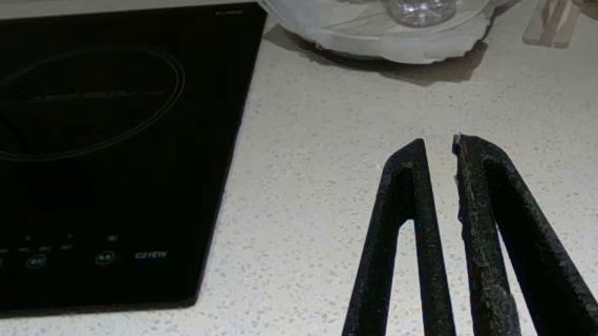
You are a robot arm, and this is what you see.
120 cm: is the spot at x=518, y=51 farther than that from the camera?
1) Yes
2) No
2
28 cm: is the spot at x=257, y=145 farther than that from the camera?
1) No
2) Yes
2
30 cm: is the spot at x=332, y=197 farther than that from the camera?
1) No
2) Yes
2
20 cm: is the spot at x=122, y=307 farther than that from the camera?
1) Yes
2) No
1
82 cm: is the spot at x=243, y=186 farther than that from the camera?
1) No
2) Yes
1
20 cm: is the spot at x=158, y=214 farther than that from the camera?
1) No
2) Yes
2
